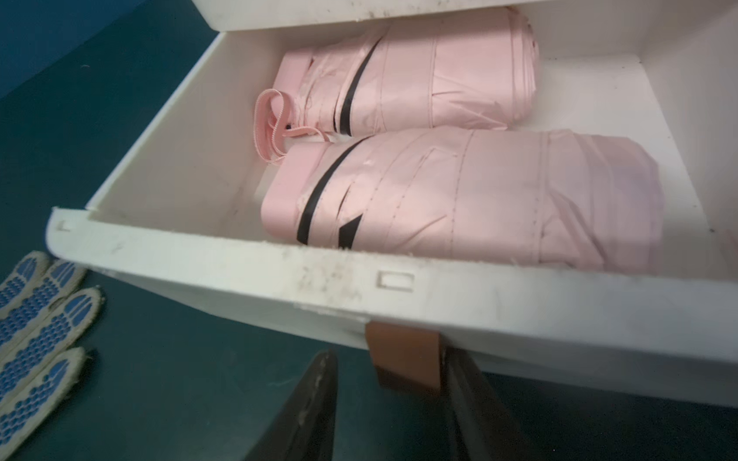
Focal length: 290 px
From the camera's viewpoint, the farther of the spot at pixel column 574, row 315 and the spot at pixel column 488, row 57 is the spot at pixel column 488, row 57.
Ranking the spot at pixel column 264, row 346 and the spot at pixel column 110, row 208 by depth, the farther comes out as the spot at pixel column 264, row 346.
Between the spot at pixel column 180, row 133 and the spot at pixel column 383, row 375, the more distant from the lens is the spot at pixel column 180, row 133.
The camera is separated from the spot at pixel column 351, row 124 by fifteen centimetres.
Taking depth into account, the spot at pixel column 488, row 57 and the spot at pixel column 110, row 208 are seventeen centimetres apart.
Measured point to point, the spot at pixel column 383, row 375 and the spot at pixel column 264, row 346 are eight centimetres apart.
